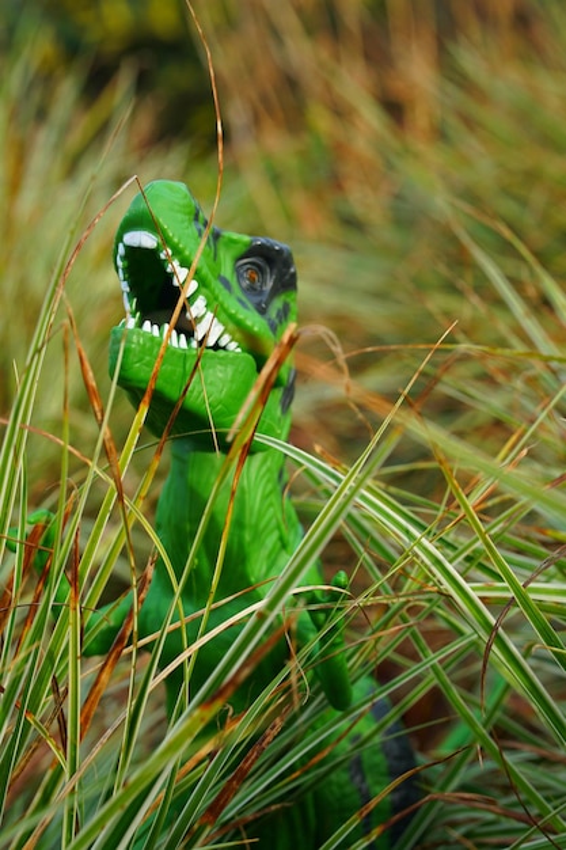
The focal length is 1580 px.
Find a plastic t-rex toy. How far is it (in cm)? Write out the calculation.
Location: (258, 507)
Opposite edges: (155, 186), (323, 838)
Size in pixels = sqrt((323 - 155)^2 + (838 - 186)^2) = 673 px
Physical size: about 25.0 cm
Distance = focal length * physical size / size in pixels = 1580 * 25.0 / 673 = 58.7 cm
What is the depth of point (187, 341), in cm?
57.4
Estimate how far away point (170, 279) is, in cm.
57.0
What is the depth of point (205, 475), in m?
0.586
